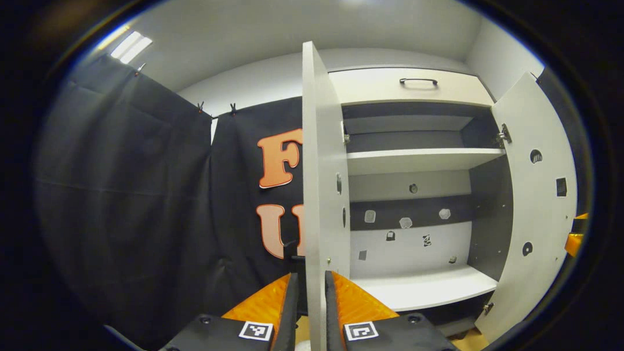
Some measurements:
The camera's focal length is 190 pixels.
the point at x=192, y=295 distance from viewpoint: 23 inches
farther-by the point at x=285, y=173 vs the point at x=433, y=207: 9 inches
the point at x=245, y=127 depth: 34 inches
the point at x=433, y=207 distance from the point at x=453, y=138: 12 inches
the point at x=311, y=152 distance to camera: 6 inches
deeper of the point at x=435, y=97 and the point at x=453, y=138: the point at x=453, y=138
